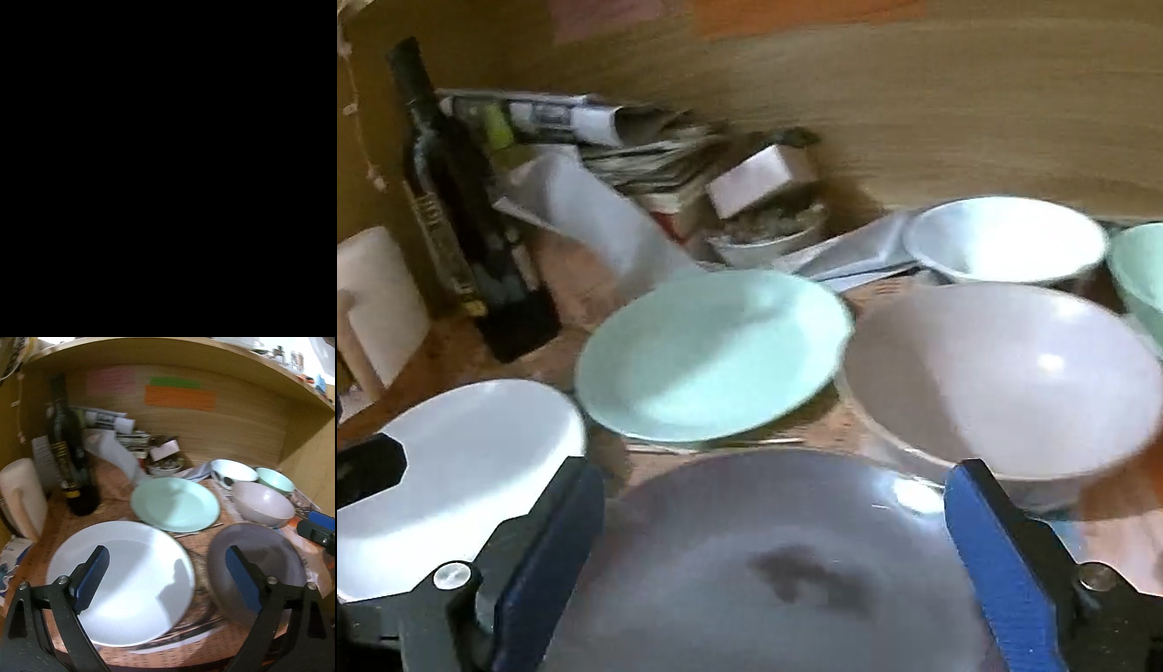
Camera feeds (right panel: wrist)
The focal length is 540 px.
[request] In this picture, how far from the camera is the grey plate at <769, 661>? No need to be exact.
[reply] 182 mm
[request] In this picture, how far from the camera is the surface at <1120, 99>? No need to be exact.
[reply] 316 mm
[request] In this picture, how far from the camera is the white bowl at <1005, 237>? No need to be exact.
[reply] 384 mm
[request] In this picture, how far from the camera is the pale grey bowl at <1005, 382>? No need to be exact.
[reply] 273 mm
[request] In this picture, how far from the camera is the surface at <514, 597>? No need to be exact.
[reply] 67 mm
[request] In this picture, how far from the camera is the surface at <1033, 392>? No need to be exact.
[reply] 263 mm
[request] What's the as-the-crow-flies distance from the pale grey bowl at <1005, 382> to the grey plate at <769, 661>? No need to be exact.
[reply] 188 mm
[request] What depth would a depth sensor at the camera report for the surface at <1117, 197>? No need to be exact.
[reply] 359 mm
